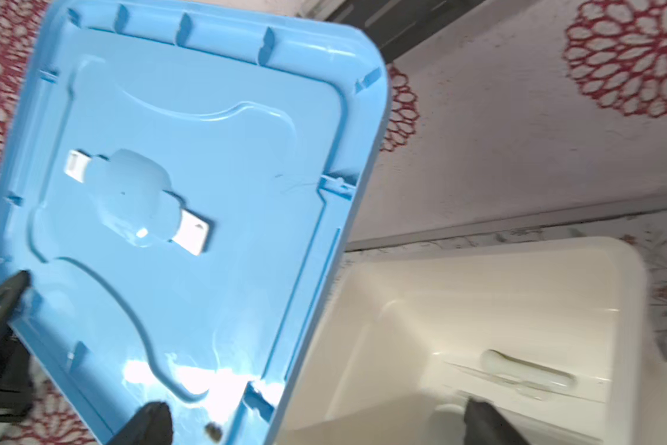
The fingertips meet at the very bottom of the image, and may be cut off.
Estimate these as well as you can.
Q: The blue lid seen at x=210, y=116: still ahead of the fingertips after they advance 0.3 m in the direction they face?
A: Nope.
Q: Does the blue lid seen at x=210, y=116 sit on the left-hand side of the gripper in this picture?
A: Yep.
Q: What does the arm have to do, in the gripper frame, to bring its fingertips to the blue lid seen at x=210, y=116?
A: 0.060 m left, 0.024 m up, 0.165 m forward.
